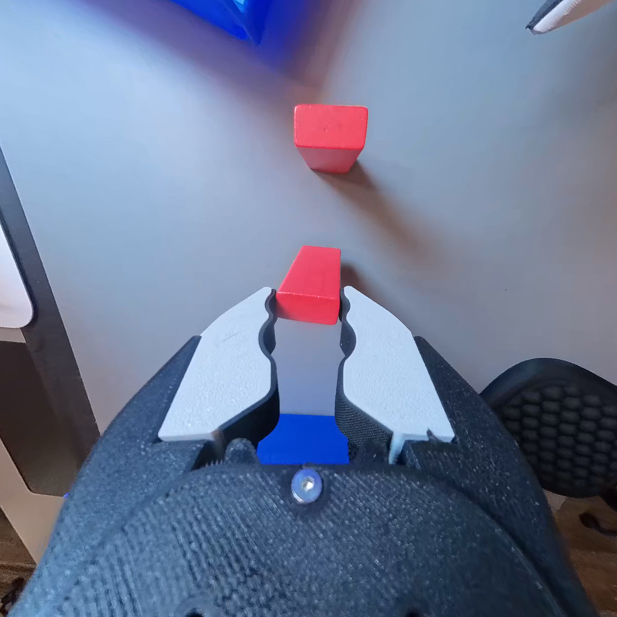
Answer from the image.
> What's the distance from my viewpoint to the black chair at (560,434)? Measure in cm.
24.3
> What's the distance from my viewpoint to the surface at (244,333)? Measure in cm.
9.5
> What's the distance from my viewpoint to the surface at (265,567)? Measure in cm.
4.0
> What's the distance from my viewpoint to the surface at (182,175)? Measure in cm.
19.9
